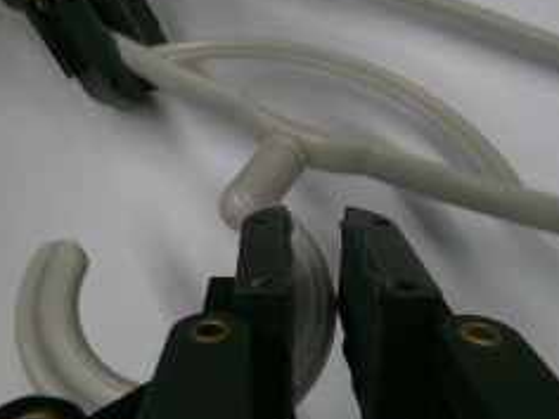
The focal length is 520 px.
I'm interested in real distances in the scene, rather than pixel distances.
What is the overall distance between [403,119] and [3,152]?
149 mm

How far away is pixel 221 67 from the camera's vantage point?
0.202 m

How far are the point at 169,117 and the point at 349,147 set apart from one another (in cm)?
8.6

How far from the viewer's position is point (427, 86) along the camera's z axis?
0.631 feet

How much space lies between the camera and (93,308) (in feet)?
0.529

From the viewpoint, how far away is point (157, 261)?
0.548ft

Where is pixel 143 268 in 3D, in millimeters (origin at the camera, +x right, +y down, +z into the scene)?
(-45, 19, 166)

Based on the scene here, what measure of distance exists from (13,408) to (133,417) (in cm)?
1.4

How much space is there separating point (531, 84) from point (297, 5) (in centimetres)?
9.6

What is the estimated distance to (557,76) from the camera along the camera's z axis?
0.627 feet

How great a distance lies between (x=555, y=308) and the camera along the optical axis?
0.154m

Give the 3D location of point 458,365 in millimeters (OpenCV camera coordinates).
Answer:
(23, 20, 66)

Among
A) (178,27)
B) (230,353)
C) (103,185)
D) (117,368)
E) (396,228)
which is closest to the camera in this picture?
(230,353)

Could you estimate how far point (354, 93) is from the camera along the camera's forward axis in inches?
7.58

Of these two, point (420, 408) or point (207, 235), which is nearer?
point (420, 408)

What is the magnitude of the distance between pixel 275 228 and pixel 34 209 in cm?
12.1

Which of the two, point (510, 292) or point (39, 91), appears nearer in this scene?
point (510, 292)

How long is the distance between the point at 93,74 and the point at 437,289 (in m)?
0.139

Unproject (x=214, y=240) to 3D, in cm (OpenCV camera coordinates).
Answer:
(-2.2, 1.0, 16.9)

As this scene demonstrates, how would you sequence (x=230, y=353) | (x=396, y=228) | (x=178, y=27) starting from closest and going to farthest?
(x=230, y=353), (x=396, y=228), (x=178, y=27)

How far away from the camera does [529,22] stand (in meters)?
0.203

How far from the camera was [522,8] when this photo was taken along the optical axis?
0.678 feet

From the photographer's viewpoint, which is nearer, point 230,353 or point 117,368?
point 230,353
